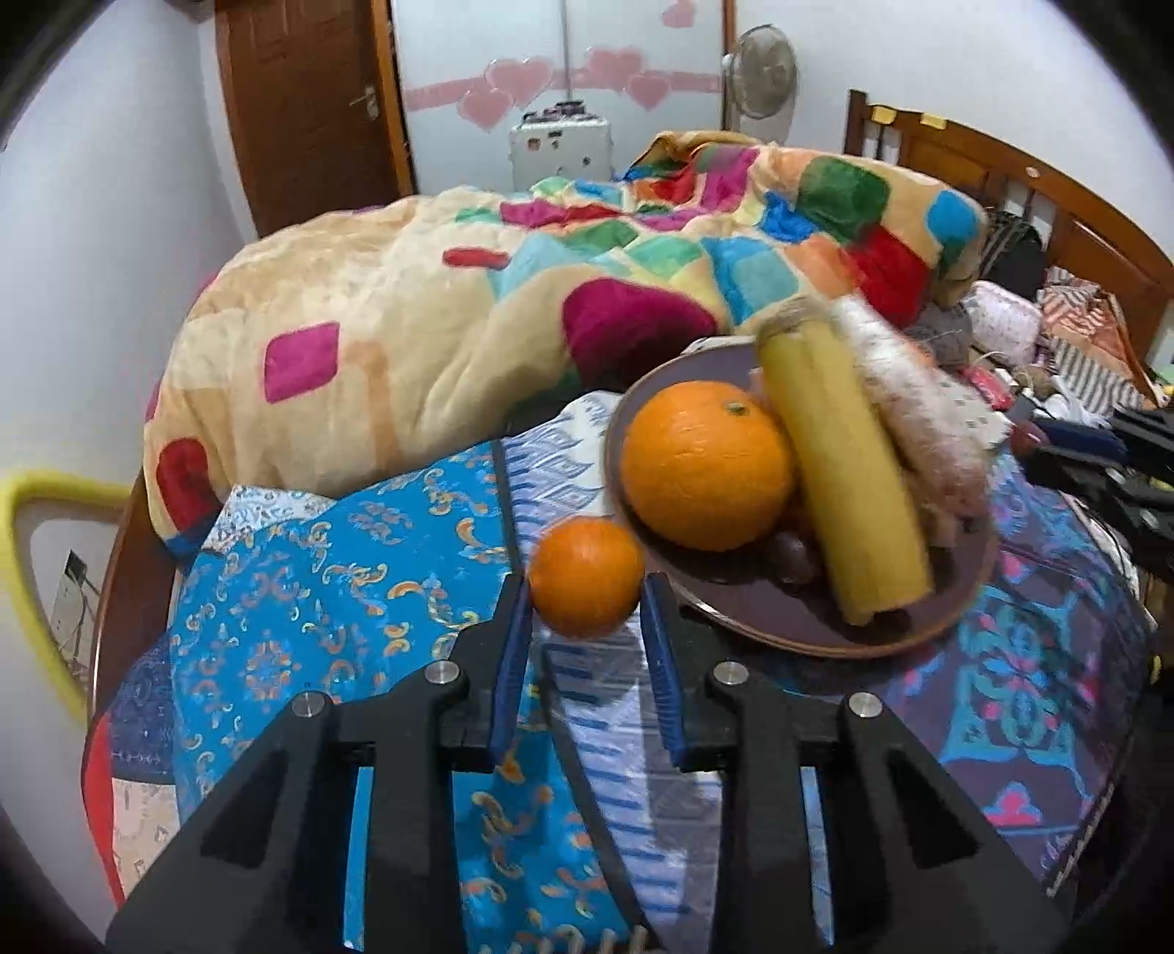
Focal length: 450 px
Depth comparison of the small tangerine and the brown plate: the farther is the brown plate.
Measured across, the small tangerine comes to 3cm.
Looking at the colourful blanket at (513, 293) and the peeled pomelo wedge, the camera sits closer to the peeled pomelo wedge.
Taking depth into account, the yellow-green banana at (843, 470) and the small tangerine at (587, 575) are 8cm apart.
